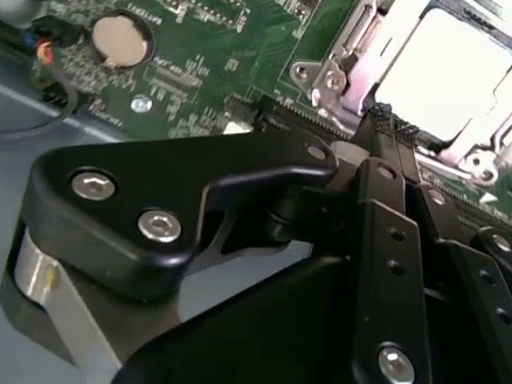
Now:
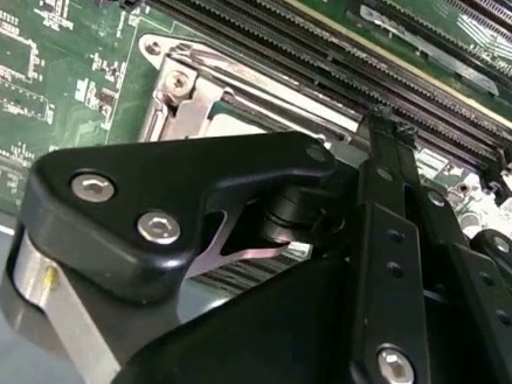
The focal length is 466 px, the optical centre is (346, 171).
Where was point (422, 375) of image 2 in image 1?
on the gripper
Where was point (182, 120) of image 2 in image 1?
[394, 18]
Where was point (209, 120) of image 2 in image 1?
[421, 18]
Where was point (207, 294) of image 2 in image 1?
hidden
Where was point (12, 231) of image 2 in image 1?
hidden
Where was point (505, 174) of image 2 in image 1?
out of view
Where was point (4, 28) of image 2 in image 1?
out of view
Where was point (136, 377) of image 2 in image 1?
on the gripper
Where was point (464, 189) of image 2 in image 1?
out of view
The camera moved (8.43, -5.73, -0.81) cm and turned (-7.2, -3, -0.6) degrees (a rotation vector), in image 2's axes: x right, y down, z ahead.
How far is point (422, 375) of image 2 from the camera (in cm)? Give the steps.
In image 1: it moves with the camera, so can't triangulate
Depth by eye ≈ 6.3 cm
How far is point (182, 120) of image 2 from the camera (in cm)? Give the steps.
In image 1: (394, 18)
Lens distortion: small
Without the rotation = (394, 18) rotated by (7.2, 3, 0.6) degrees = (424, -51)
Parallax in x = 424 − 182 = 242 px
Pixels from centre = 424 − 346 = 78 px
Depth = (focal length × move right − pixels from centre × move ahead) / parallax = (466 × 8.43 − 78 × (-0.81)) / 242 = (3928.38 − (-63.18)) / 242 = 3991.56 / 242 = 16.5 cm
